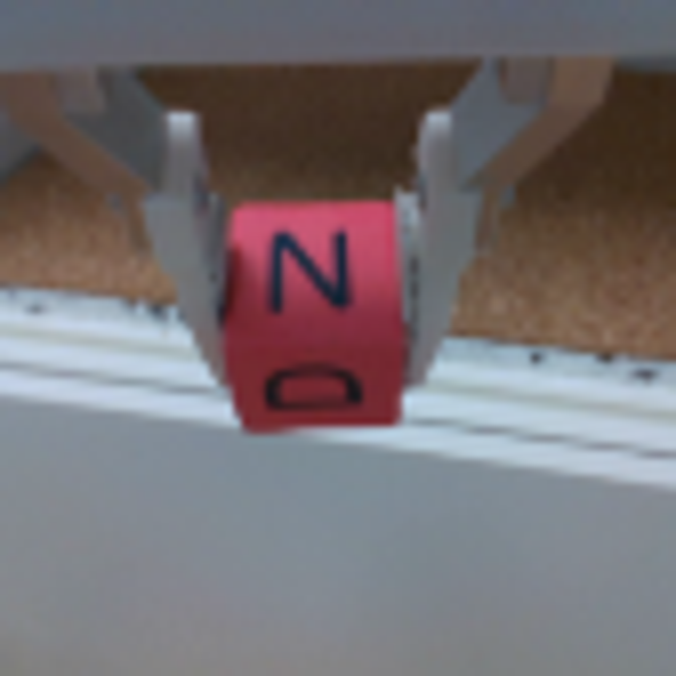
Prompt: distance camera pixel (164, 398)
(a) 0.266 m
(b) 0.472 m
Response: a

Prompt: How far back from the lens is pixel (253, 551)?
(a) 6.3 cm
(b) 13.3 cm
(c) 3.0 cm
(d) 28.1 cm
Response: d

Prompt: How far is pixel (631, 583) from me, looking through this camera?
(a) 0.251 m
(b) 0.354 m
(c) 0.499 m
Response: a

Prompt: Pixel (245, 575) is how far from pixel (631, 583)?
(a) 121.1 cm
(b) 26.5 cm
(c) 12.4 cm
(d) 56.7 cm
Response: c

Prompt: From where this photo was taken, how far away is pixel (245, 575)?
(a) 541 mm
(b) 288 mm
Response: b

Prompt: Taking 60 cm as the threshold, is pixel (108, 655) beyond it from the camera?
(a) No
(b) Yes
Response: a

